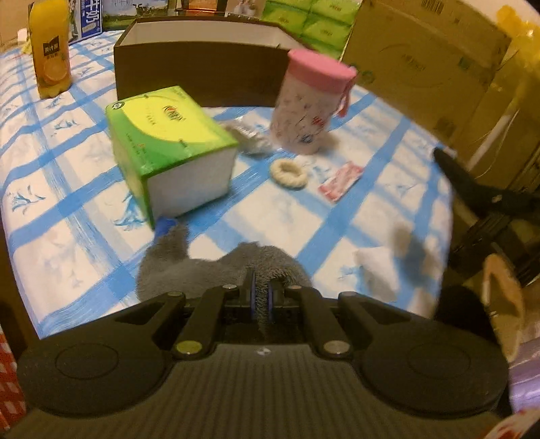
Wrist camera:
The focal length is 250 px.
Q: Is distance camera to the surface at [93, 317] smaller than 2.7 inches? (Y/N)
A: N
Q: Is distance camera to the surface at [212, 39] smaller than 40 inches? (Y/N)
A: Y
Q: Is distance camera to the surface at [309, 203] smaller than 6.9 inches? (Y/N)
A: N
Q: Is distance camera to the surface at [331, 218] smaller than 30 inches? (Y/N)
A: Y
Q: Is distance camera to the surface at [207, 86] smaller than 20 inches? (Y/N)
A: Y
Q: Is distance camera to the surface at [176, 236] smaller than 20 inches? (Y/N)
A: Y
